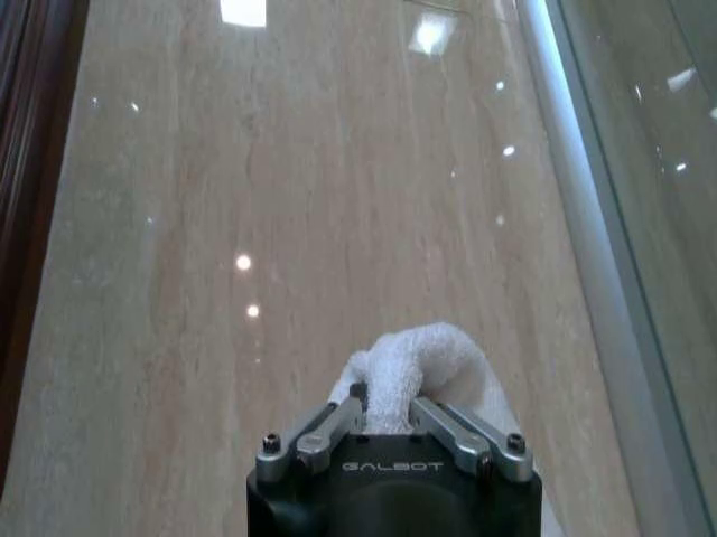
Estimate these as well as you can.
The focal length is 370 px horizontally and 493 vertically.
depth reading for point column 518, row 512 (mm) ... 115
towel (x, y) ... column 417, row 365
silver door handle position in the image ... not in view
